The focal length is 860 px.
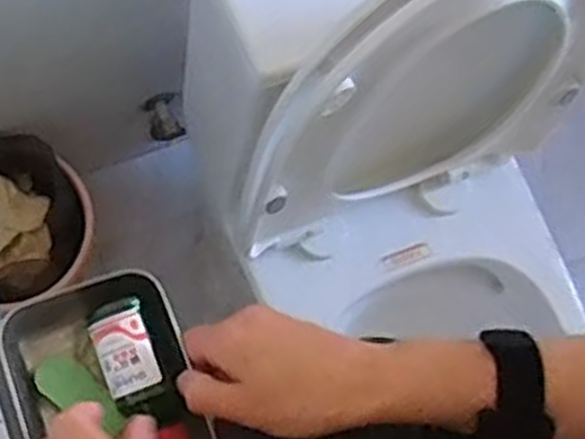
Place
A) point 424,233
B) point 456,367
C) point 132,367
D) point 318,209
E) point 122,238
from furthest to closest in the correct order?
point 122,238 > point 424,233 > point 318,209 > point 132,367 > point 456,367

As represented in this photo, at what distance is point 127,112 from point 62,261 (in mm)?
260

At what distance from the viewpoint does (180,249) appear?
4.331 feet

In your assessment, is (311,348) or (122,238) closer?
(311,348)

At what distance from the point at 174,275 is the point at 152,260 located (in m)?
0.043

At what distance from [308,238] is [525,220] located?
258 millimetres

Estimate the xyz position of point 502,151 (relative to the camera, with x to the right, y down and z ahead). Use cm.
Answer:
(23.5, -7.9, 102.7)

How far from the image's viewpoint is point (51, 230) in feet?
3.740

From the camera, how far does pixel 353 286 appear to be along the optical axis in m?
1.011

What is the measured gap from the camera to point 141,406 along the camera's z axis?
516 millimetres

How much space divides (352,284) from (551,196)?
56.7 cm

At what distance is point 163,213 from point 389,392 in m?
0.887

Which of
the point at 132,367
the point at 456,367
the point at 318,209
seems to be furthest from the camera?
the point at 318,209

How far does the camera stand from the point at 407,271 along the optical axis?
102.8 cm

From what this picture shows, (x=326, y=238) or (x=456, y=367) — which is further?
(x=326, y=238)

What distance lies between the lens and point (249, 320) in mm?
482

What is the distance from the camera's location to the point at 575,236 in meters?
1.440

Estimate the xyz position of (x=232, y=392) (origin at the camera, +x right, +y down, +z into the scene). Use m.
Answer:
(-0.033, 0.092, 0.468)

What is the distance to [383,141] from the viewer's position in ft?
3.378

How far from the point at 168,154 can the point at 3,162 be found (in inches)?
9.99

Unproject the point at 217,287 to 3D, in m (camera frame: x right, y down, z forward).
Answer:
(-0.118, 0.106, 1.347)

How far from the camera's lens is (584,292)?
144.0 cm

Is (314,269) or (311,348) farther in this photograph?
(314,269)
